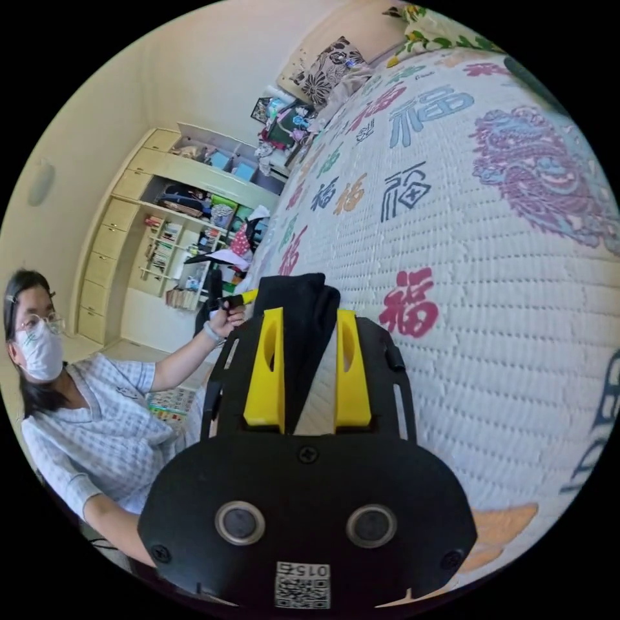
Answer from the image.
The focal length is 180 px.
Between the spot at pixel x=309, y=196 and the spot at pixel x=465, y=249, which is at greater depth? The spot at pixel x=309, y=196.
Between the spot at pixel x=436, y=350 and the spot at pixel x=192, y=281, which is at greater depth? The spot at pixel x=192, y=281.
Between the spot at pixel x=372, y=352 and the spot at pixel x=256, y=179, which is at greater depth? The spot at pixel x=256, y=179.
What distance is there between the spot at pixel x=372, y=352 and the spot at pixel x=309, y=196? 422 millimetres.
